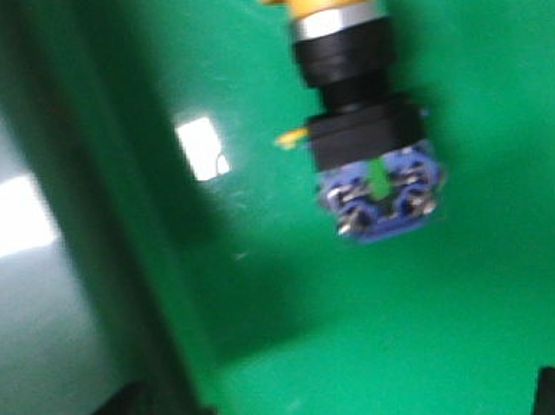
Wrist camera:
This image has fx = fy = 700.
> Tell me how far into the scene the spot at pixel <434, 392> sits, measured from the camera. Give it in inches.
9.4in
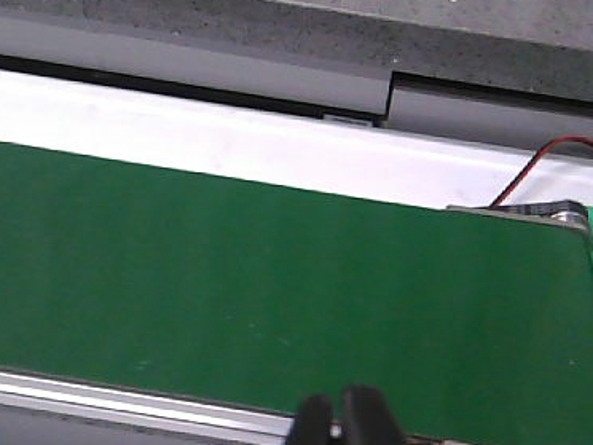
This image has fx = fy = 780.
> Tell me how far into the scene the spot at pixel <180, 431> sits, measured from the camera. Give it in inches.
12.4in
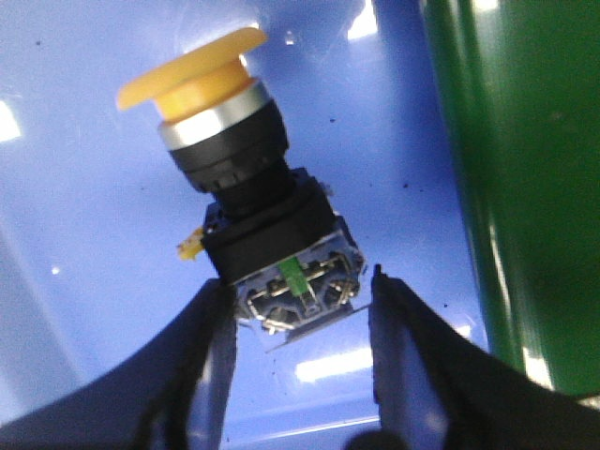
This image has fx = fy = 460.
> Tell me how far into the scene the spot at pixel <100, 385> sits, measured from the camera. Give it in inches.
2.7in
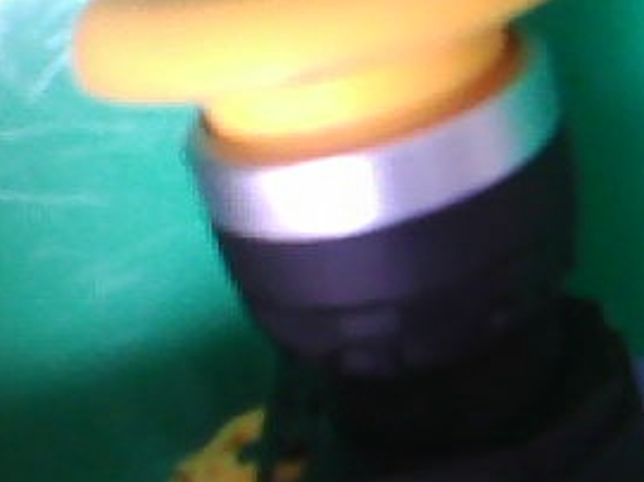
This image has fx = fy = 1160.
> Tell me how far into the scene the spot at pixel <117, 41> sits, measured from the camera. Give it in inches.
3.3in
